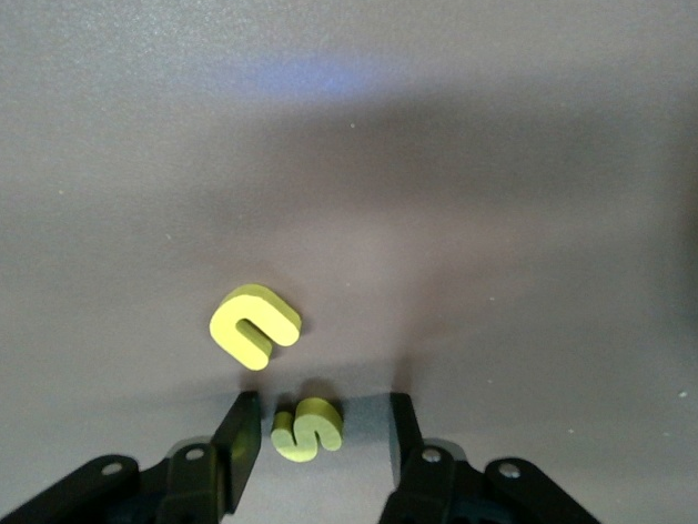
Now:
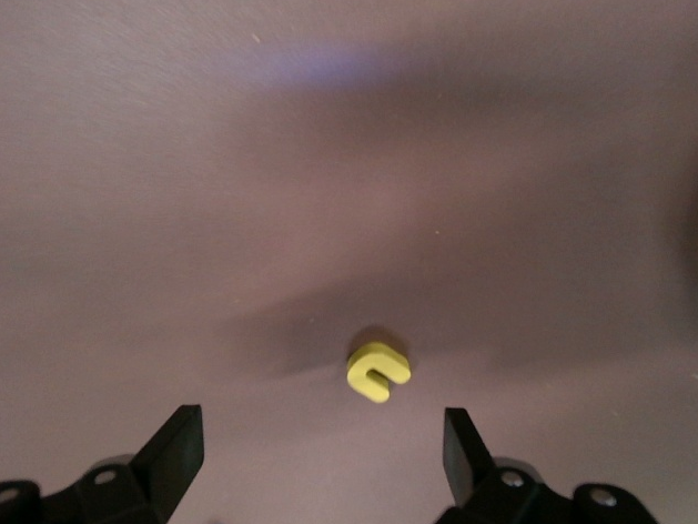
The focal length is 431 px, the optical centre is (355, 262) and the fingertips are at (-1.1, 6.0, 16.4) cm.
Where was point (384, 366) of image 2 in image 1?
[262, 318]
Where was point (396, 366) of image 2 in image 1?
[281, 321]
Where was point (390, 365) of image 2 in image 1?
[271, 318]
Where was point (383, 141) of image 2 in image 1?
out of view
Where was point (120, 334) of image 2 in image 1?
out of view
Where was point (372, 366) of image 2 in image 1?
[245, 315]
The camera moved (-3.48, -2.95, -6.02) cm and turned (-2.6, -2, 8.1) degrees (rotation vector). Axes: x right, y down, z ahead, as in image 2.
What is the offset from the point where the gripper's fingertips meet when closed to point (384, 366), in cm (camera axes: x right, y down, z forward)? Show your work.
In image 1: (262, 318)
Lens distortion: small
Without the rotation = (262, 318) rotated by (2.6, 2, -8.1) degrees = (285, 309)
Disparity in x = 285 - 384 = -99 px
Pixels from centre = 285 - 355 = -70 px
Depth = (focal length × move right - pixels from centre × move ahead) / disparity = (431 × (-3.48) - (-70) × (-6.02)) / (-99) = (-1499.88 - 421.4) / (-99) = -1921.28 / (-99) = 19.4 cm
Right of the camera = (x - centre x) × depth / focal length = (384 - 355) × 19.4 / 431 = 1.3 cm
Down from the camera = (y - centre y) × depth / focal length = (366 - 262) × 19.4 / 431 = 4.7 cm
From the fingertips = (right, down, depth) - fingertips = (1.3, 4.7, 19.4) - (-1.1, 6.0, 16.4) = (2.4, -1.3, 3.0) cm
Between the fingers? no
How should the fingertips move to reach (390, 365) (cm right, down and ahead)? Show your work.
In image 1: (271, 318)
Lens distortion: small
Without the rotation = (271, 318) rotated by (2.6, 2, -8.1) degrees = (294, 308)
Disparity in x = 294 - 390 = -96 px
Pixels from centre = 294 - 355 = -61 px
Depth = (focal length × move right - pixels from centre × move ahead) / disparity = (431 × (-3.48) - (-61) × (-6.02)) / (-96) = (-1499.88 - 367.22) / (-96) = -1867.1 / (-96) = 19.4 cm
Right of the camera = (x - centre x) × depth / focal length = (390 - 355) × 19.4 / 431 = 1.6 cm
Down from the camera = (y - centre y) × depth / focal length = (365 - 262) × 19.4 / 431 = 4.6 cm
From the fingertips = (right, down, depth) - fingertips = (1.6, 4.6, 19.4) - (-1.1, 6.0, 16.4) = (2.7, -1.4, 3.0) cm
Between the fingers? no
